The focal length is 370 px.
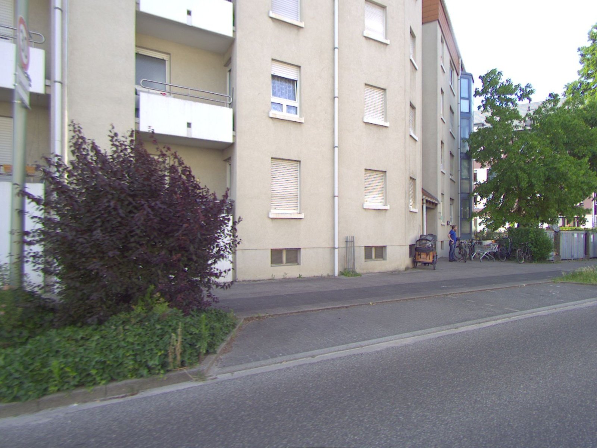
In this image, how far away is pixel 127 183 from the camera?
15.4 feet

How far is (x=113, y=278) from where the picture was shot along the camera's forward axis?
429 centimetres

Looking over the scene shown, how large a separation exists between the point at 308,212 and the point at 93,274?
284 inches

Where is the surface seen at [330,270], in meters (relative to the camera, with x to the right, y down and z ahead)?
(1.03, 1.39, 11.54)

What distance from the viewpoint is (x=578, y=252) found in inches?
805

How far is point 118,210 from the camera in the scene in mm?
4262

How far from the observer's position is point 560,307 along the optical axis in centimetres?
699

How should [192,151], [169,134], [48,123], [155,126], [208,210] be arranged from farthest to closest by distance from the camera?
[192,151]
[169,134]
[155,126]
[48,123]
[208,210]

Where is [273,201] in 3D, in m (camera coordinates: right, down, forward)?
(-0.71, -0.62, 10.78)

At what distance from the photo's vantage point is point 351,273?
11.4 meters

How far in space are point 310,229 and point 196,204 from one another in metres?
6.09

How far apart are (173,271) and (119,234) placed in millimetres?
760

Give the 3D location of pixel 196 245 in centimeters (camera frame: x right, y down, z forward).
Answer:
(-135, 28, 500)

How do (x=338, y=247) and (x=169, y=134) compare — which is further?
(x=338, y=247)

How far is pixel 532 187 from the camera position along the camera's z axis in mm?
18678

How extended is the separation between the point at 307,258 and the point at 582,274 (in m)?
8.90

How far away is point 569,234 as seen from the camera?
1986 cm

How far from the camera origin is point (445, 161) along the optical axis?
842 inches

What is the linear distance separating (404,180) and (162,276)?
10663 millimetres

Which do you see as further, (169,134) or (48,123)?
(169,134)

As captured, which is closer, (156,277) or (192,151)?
(156,277)

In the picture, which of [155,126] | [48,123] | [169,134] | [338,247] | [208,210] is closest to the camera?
[208,210]

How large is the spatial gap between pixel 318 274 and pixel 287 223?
1.71 meters
